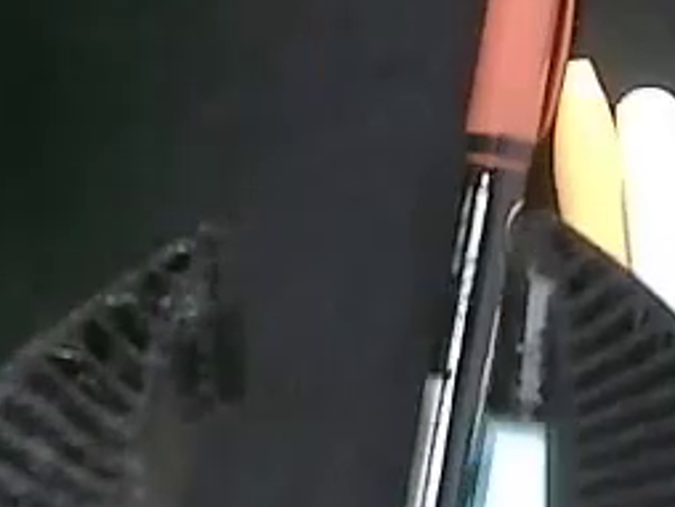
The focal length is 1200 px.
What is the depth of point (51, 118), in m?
0.201
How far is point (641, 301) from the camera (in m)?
0.114
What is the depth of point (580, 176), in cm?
20.1
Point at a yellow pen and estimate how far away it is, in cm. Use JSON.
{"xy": [585, 165], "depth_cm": 20.1}
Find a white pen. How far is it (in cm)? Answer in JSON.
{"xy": [660, 189], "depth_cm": 20.0}
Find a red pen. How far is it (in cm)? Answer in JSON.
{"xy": [519, 57], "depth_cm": 19.8}
